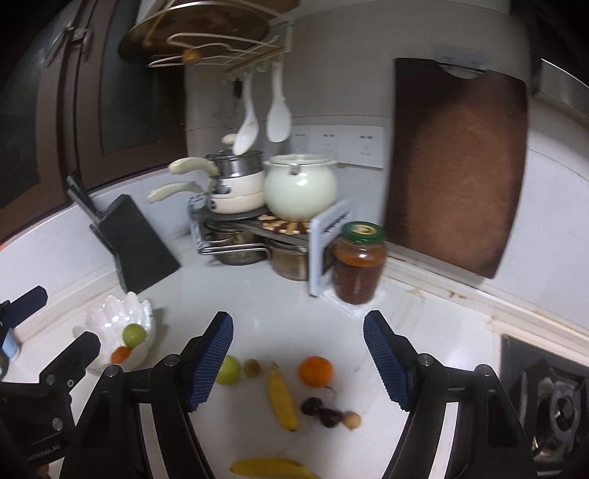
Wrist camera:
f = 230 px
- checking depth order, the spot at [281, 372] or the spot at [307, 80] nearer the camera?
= spot at [281, 372]
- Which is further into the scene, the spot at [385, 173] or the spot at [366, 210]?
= spot at [366, 210]
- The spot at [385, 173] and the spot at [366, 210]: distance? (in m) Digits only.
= 0.099
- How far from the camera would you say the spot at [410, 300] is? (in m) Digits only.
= 0.432
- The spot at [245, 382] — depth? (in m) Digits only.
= 0.287
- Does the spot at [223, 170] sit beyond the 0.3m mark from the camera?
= Yes.
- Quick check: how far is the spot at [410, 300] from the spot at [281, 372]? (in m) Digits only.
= 0.303
